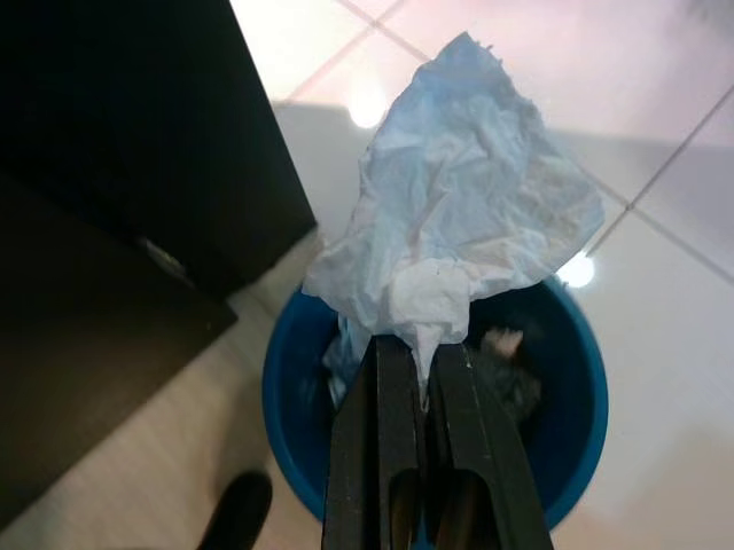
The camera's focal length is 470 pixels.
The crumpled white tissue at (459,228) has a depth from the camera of 0.11 m.
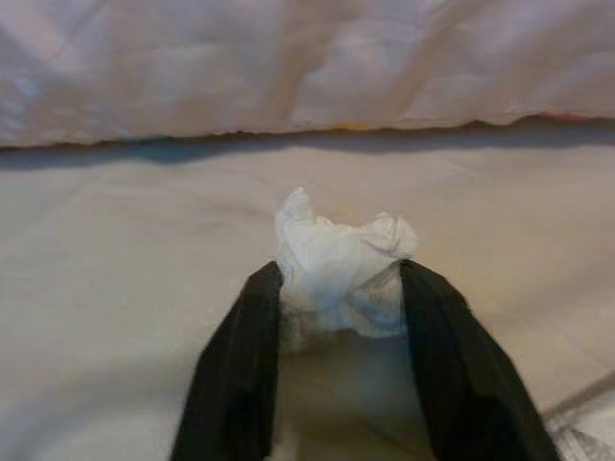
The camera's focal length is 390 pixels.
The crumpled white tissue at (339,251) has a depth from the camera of 0.09 m.
